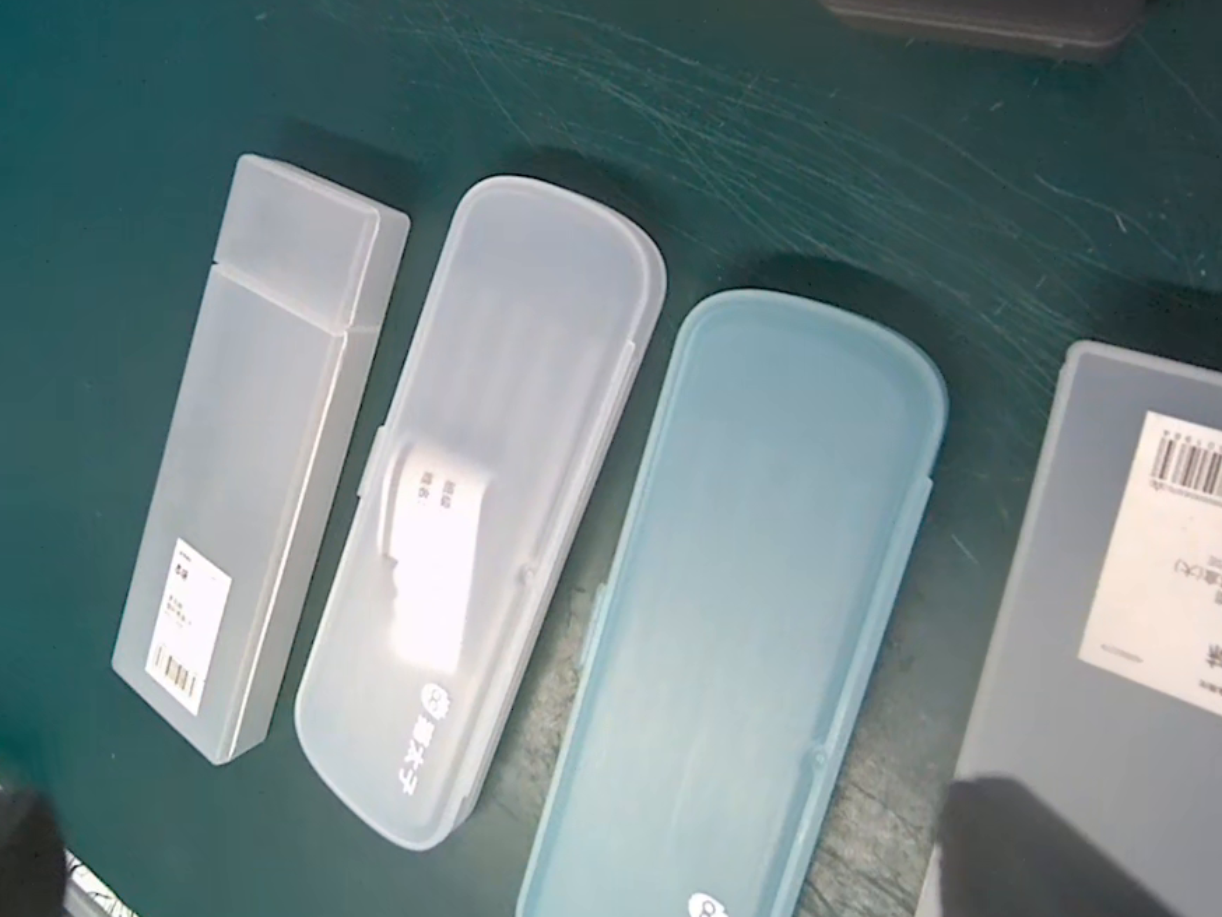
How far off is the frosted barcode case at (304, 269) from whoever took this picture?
13.9 in
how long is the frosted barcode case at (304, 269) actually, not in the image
8.4 in
